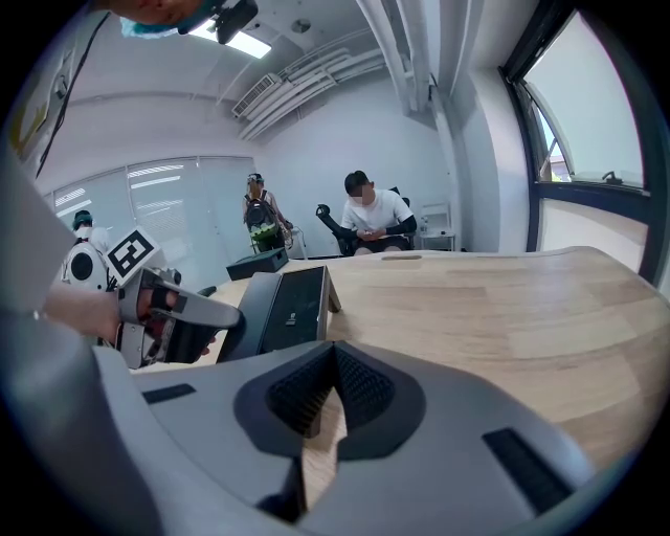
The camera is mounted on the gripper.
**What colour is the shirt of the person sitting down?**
The seated person's shirt is white.

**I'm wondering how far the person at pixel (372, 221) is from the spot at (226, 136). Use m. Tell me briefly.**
Looks like 3.10 metres.

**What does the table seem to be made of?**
The table seems to be made of light wood.

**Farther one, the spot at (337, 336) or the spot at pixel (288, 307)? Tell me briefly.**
The spot at (337, 336) is farther.

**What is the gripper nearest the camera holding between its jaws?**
Nothing, its jaws are empty.

